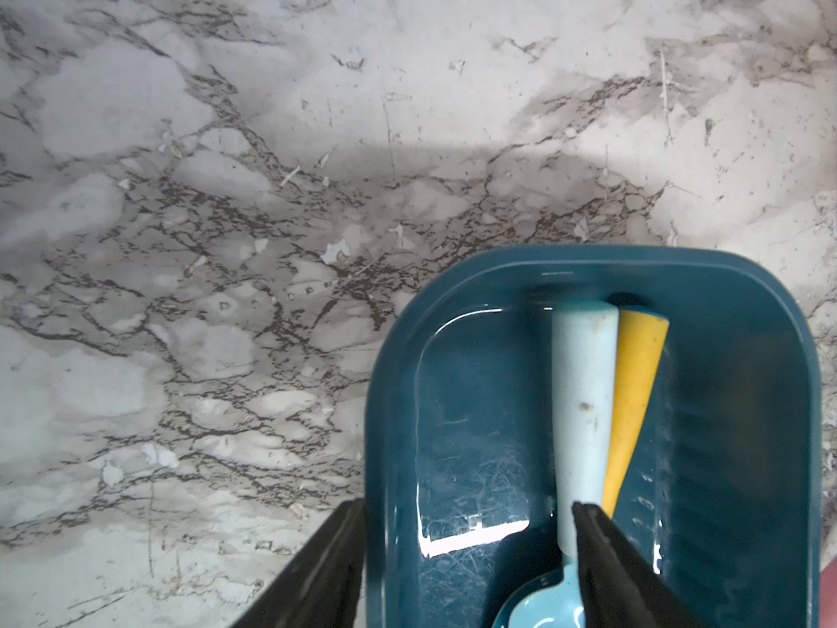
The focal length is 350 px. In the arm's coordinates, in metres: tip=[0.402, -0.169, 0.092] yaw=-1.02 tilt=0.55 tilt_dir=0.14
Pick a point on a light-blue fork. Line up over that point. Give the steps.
Light-blue fork: at (583, 392)
Spot straight below the gripper: (432, 443)
Error right in the picture ≈ 0.060 m
Error up in the picture ≈ 0.023 m
Picture right, in the arm's axes = (cos(yaw), sin(yaw)) = (cos(-1.02), sin(-1.02)) = (0.523, -0.852)
Picture up, in the arm's axes = (-sin(yaw), cos(yaw)) = (0.852, 0.523)
Move = error right × picture right + error up × picture up = 0.060 × (0.523, -0.852) + 0.023 × (0.852, 0.523) = (0.051, -0.039) m
Target = tip + move = (0.402, -0.169) + (0.051, -0.039) = (0.453, -0.208) m
Distance to move = √(0.051² + (-0.039)²) = 0.064 m
Lined up already (within 0.02 m)? 0.064 ≥ 0.02, so no
